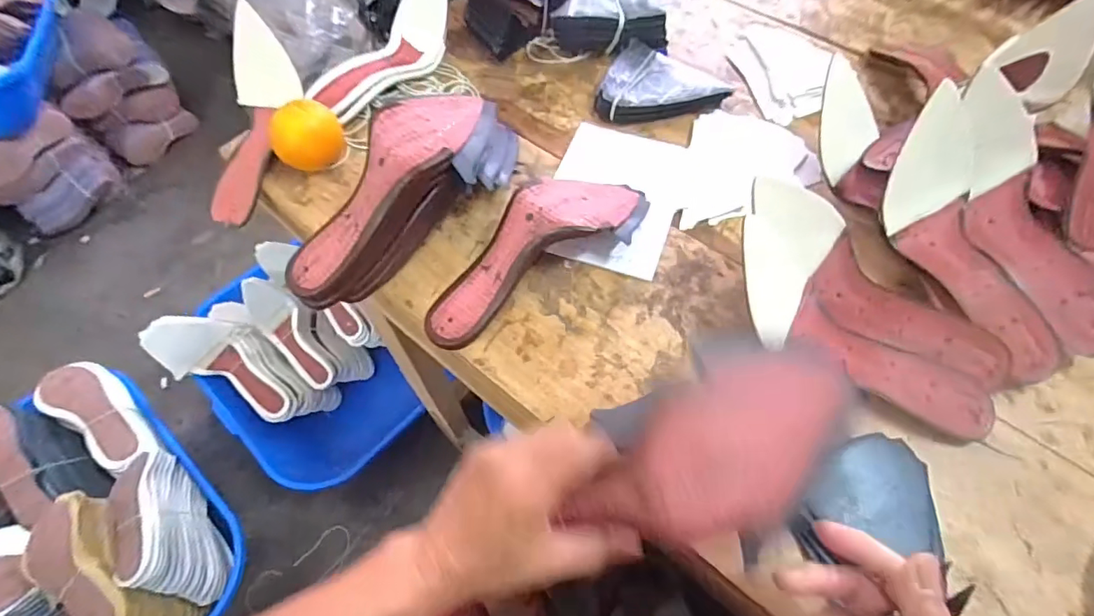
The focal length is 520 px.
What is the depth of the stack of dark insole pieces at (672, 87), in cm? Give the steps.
Edge pixels: (597, 90), (734, 90)
Actual size ≈ 15.5 cm
Size in pixels = 734 - 597 = 137 px
Distance = focal length · actual size / size in pixels = 520 · 15.5 / 137 = 58.8 cm
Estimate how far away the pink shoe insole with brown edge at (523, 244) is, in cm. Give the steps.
Edge pixels: (428, 339), (629, 187)
Actual size ≈ 22.4 cm
Size in pixels = √((629 - 428)² + (339 - 187)²) = 252 px
Distance = focal length · actual size / size in pixels = 520 · 22.4 / 252 = 46.2 cm
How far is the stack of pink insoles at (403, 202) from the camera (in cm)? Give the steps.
Edge pixels: (286, 281), (495, 105)
Actual size ≈ 24.5 cm
Size in pixels = √((495 - 286)² + (281 - 105)²) = 273 px
Distance = focal length · actual size / size in pixels = 520 · 24.5 / 273 = 46.7 cm
